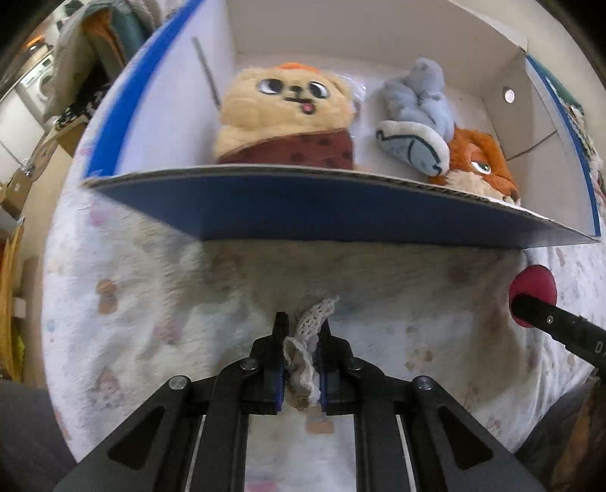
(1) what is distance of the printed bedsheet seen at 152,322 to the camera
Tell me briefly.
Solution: Close to 131 mm.
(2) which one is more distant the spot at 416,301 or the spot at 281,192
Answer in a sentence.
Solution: That's the spot at 416,301.
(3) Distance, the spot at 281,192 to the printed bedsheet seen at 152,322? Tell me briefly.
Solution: 134 mm
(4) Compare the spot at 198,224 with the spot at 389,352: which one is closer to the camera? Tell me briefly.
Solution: The spot at 198,224, by the look of it.
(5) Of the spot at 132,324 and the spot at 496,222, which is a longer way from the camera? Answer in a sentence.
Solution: That's the spot at 132,324.
